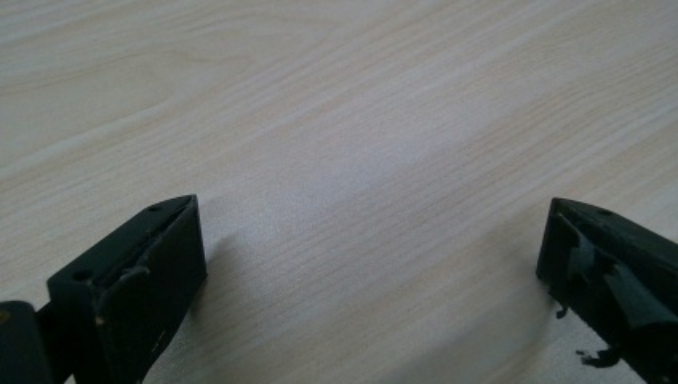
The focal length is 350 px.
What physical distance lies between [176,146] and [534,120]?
12.4 centimetres

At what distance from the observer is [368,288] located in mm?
99

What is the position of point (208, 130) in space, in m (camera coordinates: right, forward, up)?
(-0.046, 0.122, 0.022)

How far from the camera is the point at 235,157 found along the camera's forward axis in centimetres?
11.7

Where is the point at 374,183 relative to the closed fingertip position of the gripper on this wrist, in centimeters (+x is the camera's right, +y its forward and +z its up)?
(0.2, -0.1, 1.0)

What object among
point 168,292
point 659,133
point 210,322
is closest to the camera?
point 168,292

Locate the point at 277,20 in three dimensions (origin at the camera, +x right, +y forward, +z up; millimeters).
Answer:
(-26, 144, 72)

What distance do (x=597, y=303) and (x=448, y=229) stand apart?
4.2 centimetres

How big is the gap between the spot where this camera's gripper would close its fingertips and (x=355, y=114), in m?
0.036

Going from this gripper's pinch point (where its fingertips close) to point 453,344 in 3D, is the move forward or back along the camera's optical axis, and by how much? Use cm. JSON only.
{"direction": "back", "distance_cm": 2.1}

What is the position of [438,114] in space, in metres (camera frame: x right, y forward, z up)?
(0.035, 0.122, 0.028)

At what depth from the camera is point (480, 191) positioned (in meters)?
0.109

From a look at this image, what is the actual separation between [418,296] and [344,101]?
7.1 centimetres

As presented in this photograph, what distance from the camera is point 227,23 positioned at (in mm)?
144

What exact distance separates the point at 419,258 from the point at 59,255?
4.27 inches

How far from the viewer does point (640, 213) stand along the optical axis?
10.4 cm

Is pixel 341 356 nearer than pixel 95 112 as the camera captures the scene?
Yes

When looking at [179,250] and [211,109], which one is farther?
[211,109]

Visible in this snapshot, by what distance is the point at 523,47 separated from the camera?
0.135 m

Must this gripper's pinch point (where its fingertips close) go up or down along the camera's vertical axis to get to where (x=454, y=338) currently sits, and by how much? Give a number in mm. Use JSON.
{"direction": "down", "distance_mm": 32}

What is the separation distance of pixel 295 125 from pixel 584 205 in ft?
0.288

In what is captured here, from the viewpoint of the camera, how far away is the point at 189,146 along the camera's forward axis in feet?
0.391

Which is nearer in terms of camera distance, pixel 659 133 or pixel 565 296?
pixel 565 296

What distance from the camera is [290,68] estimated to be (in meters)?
0.133

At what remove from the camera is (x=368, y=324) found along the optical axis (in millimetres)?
95

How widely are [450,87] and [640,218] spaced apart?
0.072 metres

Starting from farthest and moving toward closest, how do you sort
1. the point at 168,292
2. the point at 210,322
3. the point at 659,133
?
the point at 659,133 → the point at 210,322 → the point at 168,292
